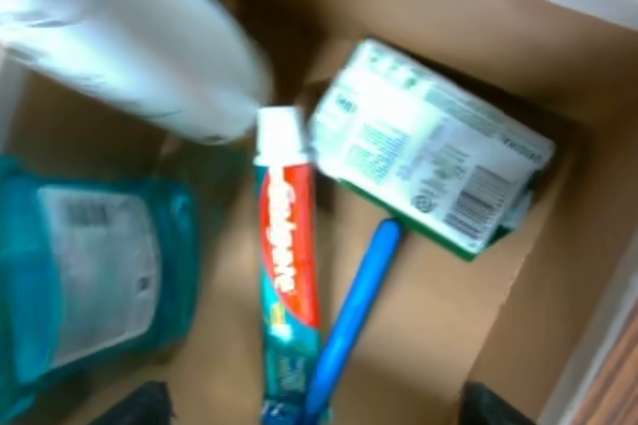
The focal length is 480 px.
Q: A card covers exactly one half of the image, left or right. Which half must it be if the white-green packet at pixel x=435, y=148 is showing?
(A) left (B) right
A: A
Q: Seen from behind a backlit sign showing this photo, does the white tube at pixel x=100, y=47 appear to the left or right of the white-green packet at pixel x=435, y=148?
(A) left (B) right
A: B
Q: Nudging the white tube at pixel x=100, y=47 sideways with fingers on its left side in the camera's view: away from the gripper or toward the gripper?
(A) toward the gripper (B) away from the gripper
A: A
